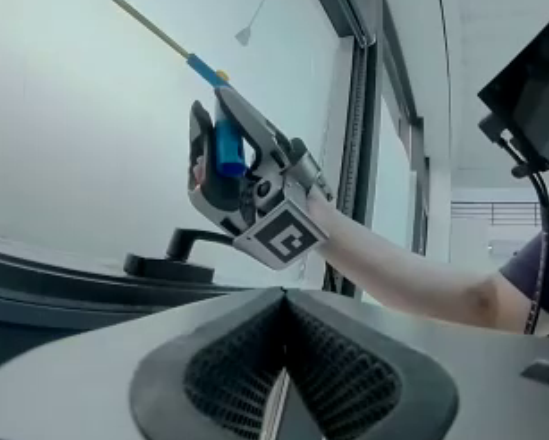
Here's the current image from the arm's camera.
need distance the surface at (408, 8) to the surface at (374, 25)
85.7 cm
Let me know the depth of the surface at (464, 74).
168.6 cm
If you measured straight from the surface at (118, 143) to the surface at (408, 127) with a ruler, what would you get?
255.5 cm
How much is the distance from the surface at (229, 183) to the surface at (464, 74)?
239.7 cm
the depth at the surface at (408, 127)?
224.4 cm
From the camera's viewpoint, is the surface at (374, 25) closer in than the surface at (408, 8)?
yep
